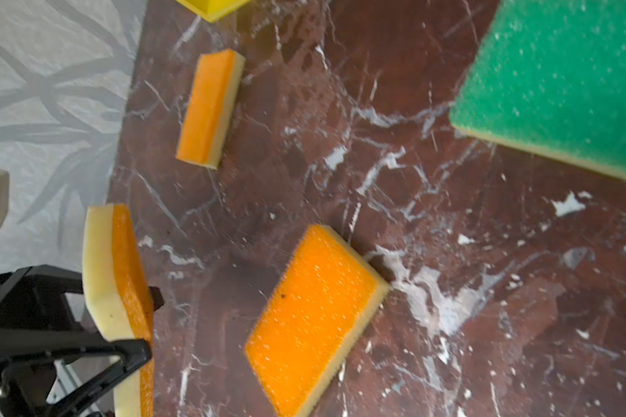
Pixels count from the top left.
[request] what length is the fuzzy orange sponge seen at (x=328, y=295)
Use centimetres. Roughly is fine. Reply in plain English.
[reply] The longest visible dimension of the fuzzy orange sponge seen at (x=328, y=295) is 12 centimetres.
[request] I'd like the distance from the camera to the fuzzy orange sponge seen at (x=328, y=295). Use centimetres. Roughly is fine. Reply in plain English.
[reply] In camera coordinates, the fuzzy orange sponge seen at (x=328, y=295) has a depth of 25 centimetres.
